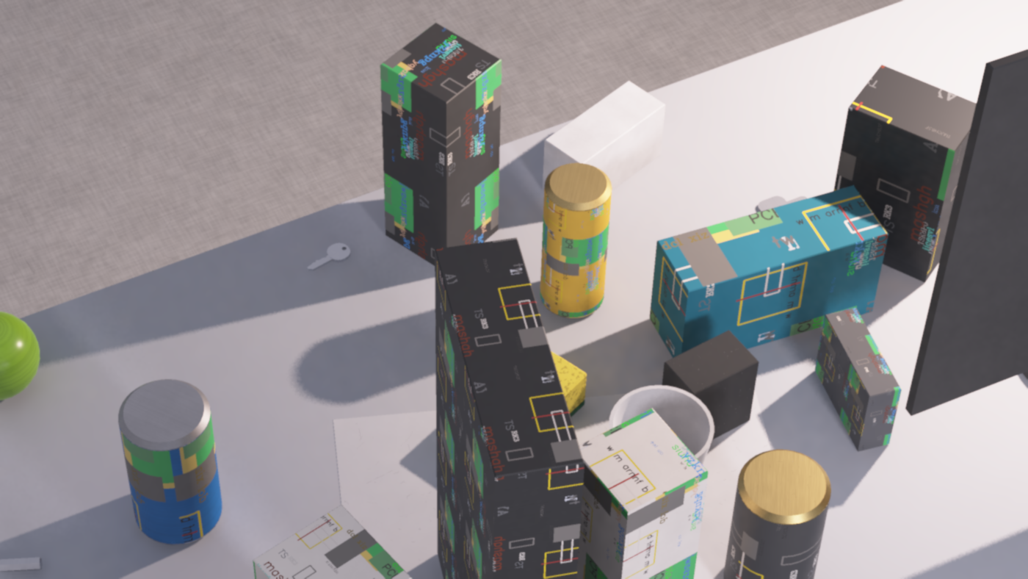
**The length of the box at (857, 379) is what?
(A) 0.4 feet
(B) 0.2 feet**
A

**Looking at the picture, what's the actual width of the can at (171, 461)?
(A) 0.2 feet
(B) 0.1 feet**
A

